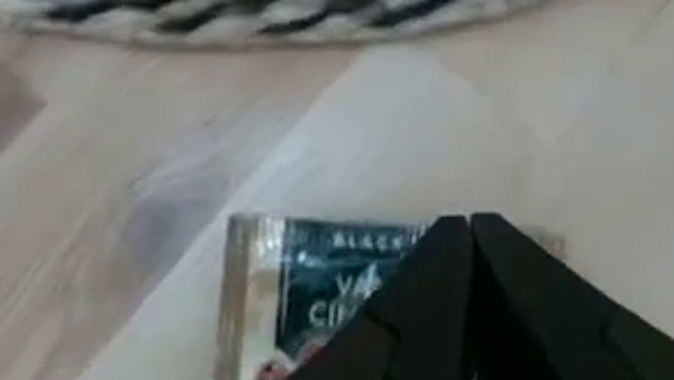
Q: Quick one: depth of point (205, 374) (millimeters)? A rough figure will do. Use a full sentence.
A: Point (205, 374) appears at a camera distance of 149 mm.
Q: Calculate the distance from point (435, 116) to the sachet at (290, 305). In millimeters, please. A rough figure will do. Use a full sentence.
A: The real-world distance between point (435, 116) and the sachet at (290, 305) is approximately 47 mm.
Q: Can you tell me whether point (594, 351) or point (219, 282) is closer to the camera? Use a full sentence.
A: Of point (594, 351) and point (219, 282), the lower depth value goes to point (594, 351).
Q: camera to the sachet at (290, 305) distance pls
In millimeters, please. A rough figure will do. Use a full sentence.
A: The z-distance from the camera to the sachet at (290, 305) is 149 mm.
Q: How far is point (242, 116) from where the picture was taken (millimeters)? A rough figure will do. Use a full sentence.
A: From where the picture was taken, point (242, 116) is about 156 mm away.
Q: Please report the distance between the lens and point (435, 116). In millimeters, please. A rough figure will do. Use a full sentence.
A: The depth of point (435, 116) is 152 mm.
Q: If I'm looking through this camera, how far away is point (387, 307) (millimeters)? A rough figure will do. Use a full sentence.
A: Measured from the camera, point (387, 307) is 76 mm away.
